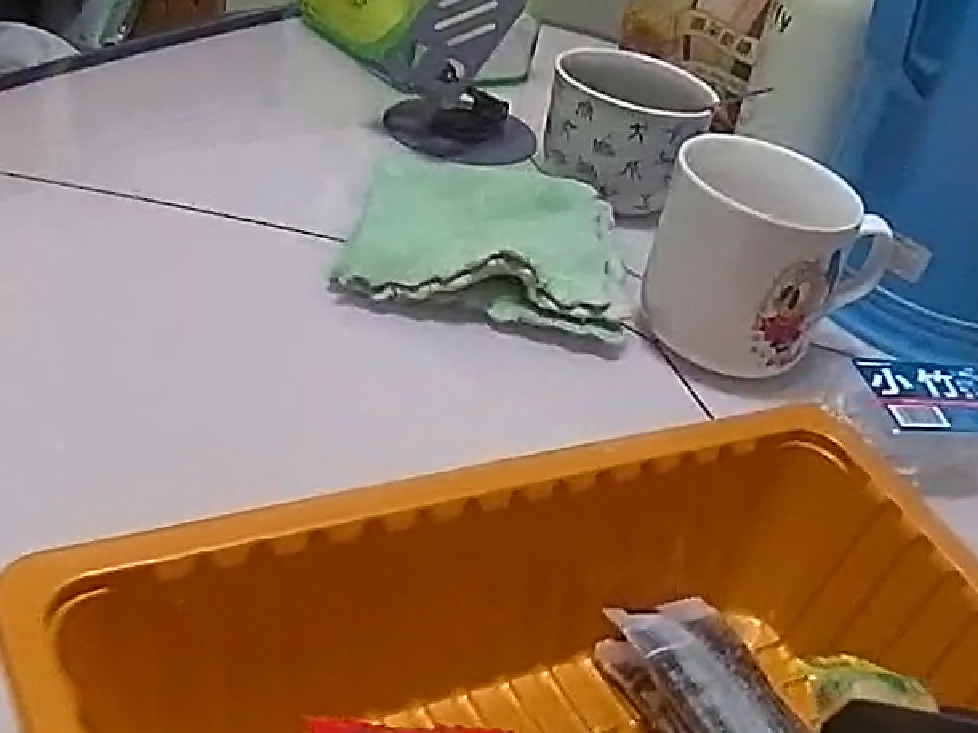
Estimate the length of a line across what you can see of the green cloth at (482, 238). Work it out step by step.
Real size ≈ 11.9 cm
Endpoints: (361, 215), (622, 266)
Size in the image = √((622 - 361)² + (266 - 215)²) = 266 px
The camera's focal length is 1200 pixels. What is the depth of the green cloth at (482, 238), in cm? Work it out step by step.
Depth = focal length × real size / size in the image = 1200 × 11.9 / 266 = 53.7 cm
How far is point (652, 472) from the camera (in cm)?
35.1
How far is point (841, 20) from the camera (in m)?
0.565
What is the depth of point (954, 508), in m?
0.476
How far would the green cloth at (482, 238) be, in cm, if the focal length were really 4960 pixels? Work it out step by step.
Depth = focal length × real size / size in the image = 4960 × 11.9 / 266 = 221.9 cm
